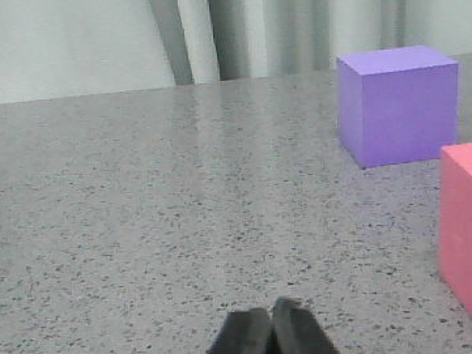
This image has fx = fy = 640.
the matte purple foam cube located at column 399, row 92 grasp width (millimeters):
77
